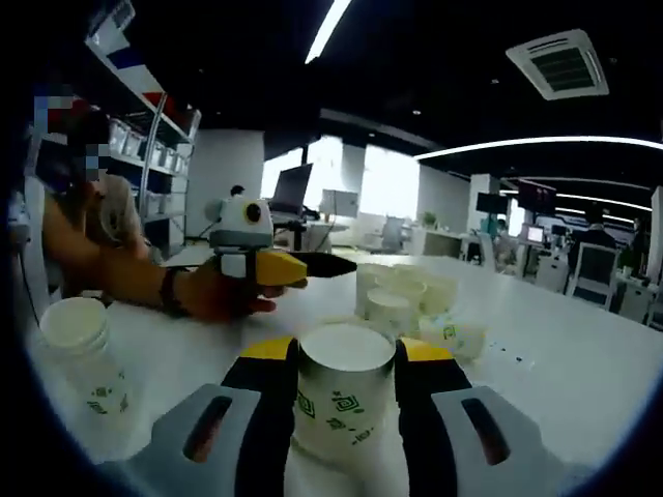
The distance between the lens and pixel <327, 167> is 174.0 in.
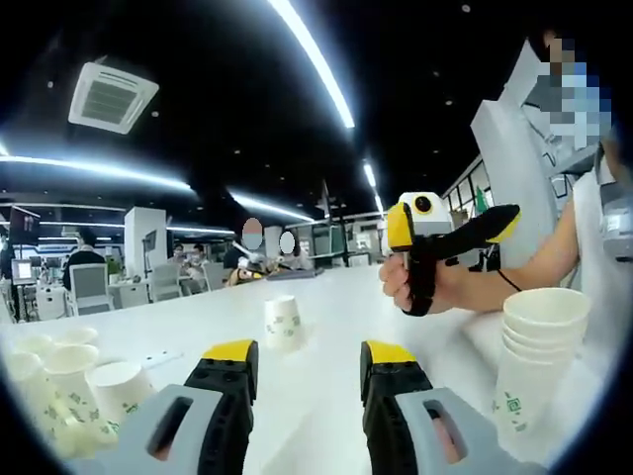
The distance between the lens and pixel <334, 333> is 14.2 in.
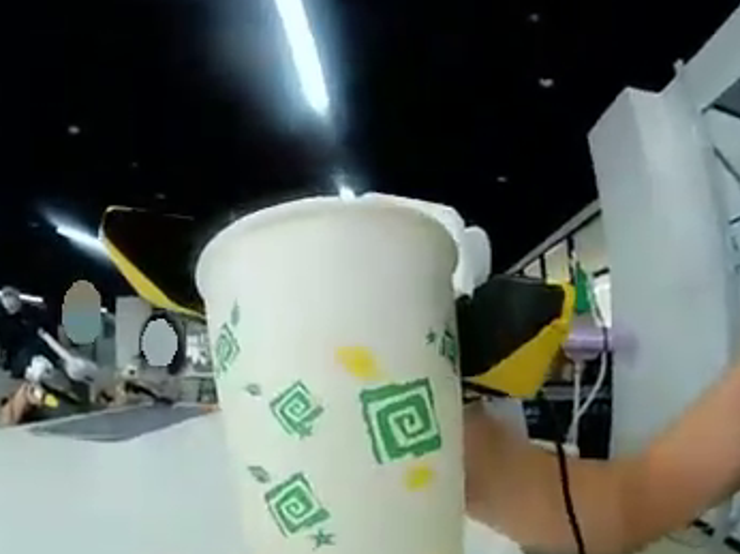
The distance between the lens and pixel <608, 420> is 111.4 in.
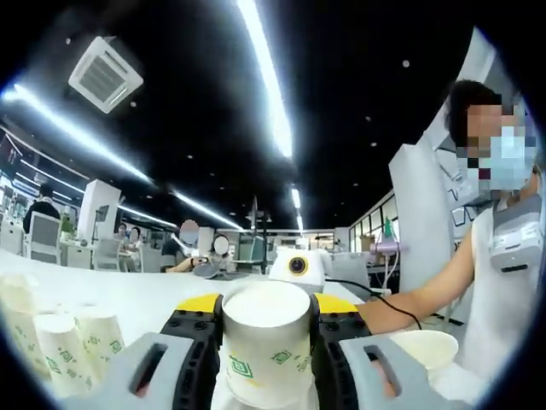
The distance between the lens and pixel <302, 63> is 56.6 in.
